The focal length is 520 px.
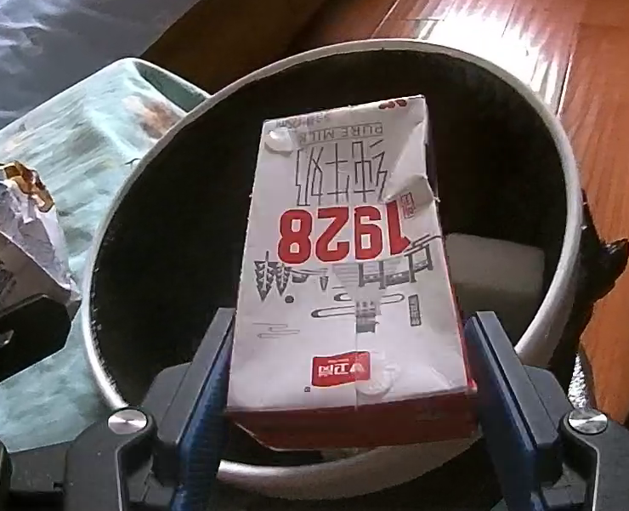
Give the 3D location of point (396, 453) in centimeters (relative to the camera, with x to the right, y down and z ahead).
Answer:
(2.1, 5.2, 13.0)

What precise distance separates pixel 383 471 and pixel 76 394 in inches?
5.98

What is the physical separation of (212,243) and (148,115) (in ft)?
0.586

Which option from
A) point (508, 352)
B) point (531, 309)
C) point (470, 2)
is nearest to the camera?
point (508, 352)

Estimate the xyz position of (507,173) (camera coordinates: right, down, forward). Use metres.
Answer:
(0.085, -0.035, 0.220)

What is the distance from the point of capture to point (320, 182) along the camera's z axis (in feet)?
0.414

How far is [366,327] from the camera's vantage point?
3.97 inches

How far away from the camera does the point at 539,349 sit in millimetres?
134

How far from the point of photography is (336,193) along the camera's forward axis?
0.123 meters

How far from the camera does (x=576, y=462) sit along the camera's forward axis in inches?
2.84

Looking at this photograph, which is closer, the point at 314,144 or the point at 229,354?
the point at 229,354

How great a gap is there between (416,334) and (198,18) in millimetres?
1015

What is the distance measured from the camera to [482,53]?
1.044 m

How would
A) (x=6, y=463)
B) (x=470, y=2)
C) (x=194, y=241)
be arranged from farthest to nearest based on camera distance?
(x=470, y=2)
(x=194, y=241)
(x=6, y=463)

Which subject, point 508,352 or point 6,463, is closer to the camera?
point 6,463

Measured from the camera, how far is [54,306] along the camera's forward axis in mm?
149

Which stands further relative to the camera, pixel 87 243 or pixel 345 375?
pixel 87 243

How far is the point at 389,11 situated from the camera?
1.276 metres

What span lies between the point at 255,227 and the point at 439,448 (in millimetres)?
78

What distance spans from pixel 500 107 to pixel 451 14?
1.143 metres

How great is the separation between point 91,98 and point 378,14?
1092mm

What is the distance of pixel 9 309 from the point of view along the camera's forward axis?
0.141 m

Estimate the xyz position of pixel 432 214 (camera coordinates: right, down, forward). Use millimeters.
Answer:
(26, -9, 112)
